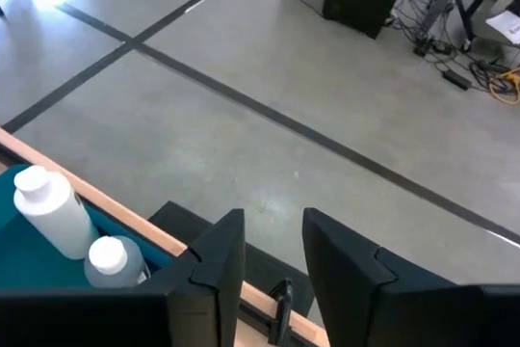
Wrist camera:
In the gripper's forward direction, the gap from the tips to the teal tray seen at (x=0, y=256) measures 23 centimetres.
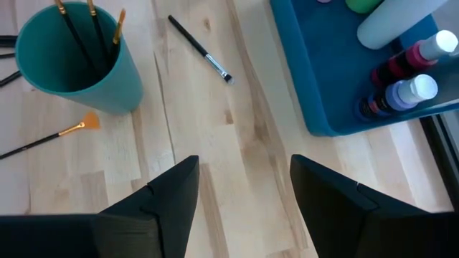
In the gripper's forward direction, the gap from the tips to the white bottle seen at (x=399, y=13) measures 23 centimetres.
